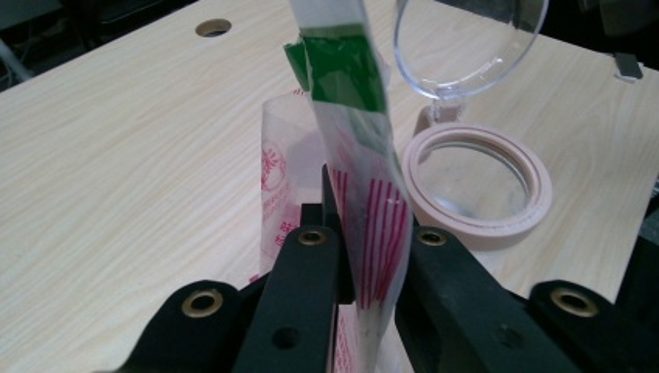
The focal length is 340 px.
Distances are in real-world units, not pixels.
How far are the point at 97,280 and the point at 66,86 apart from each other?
27.1 cm

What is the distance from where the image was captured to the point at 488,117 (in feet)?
1.125

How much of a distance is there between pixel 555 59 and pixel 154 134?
46.0cm

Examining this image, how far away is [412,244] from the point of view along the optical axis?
0.251ft

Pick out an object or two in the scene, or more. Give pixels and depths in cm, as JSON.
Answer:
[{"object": "thin bag", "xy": [366, 179], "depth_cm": 7.5}]

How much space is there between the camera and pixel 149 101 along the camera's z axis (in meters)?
0.370

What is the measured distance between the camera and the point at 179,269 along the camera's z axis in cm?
25.1

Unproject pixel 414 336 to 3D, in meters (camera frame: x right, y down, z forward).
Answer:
(0.018, 0.032, 0.071)

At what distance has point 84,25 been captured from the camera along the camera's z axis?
3.220 feet

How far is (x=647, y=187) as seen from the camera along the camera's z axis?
28.7 cm

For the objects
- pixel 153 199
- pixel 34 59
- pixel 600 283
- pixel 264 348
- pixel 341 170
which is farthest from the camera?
pixel 34 59

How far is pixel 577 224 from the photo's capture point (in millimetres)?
267

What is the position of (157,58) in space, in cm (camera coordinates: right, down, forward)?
(-21.5, -16.1, 42.0)

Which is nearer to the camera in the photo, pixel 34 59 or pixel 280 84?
pixel 280 84

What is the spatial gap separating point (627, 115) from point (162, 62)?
0.519 m

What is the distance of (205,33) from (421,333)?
19.21 inches

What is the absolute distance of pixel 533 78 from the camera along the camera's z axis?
0.378 meters

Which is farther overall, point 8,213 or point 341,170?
point 8,213
